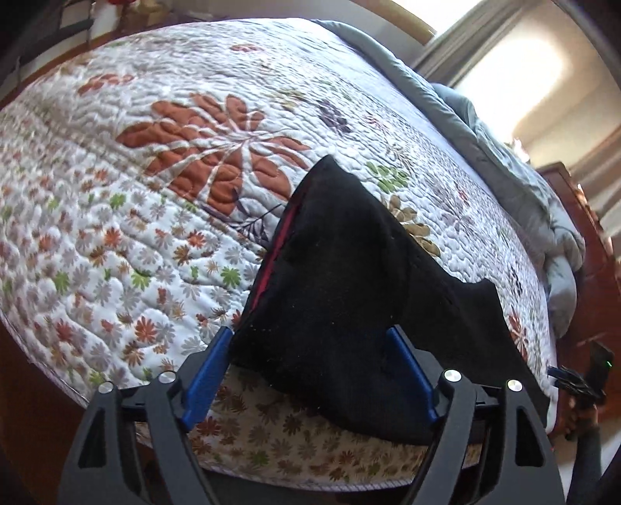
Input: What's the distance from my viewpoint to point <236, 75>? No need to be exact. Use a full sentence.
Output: The range from the camera to point <236, 75> is 254 millimetres.
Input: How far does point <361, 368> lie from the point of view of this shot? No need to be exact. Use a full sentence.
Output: The depth of point <361, 368> is 134 millimetres.
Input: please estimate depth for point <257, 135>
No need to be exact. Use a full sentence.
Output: Seen from the camera, point <257, 135> lies at a depth of 211 millimetres.
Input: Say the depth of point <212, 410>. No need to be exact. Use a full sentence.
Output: The z-distance from the camera to point <212, 410> is 106 millimetres.
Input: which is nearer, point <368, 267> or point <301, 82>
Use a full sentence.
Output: Between point <301, 82> and point <368, 267>, the nearer to the camera turns out to be point <368, 267>.
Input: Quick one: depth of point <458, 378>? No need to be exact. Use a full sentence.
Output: Looking through the camera, point <458, 378> is about 64 millimetres away.
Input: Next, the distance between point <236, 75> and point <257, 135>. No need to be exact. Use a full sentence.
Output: As the crow flies, point <236, 75> to point <257, 135> is 161 millimetres.
